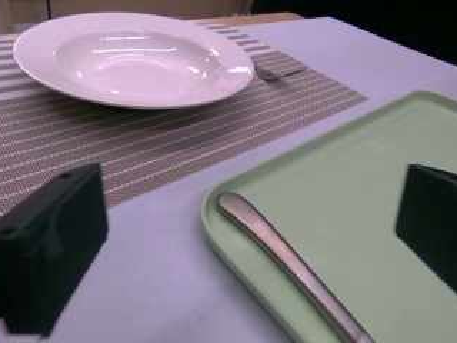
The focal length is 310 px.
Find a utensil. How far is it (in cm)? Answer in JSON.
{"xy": [236, 209], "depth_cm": 19.3}
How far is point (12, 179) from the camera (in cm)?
19.5
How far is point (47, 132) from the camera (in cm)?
23.5
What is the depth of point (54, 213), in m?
0.068
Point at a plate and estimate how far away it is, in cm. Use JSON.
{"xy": [126, 60], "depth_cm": 33.1}
